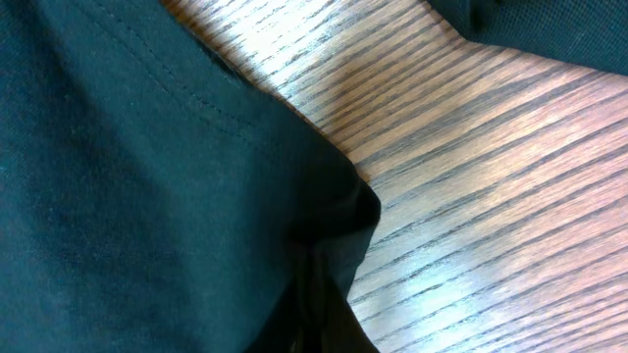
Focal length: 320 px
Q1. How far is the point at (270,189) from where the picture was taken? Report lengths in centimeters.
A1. 11.8 cm

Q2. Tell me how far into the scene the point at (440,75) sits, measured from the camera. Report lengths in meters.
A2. 0.105 m

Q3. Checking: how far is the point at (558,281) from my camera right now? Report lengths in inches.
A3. 4.9 in

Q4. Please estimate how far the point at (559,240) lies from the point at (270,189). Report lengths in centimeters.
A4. 11.0 cm

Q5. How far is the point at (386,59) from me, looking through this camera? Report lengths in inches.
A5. 4.1 in

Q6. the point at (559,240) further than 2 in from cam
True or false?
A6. true

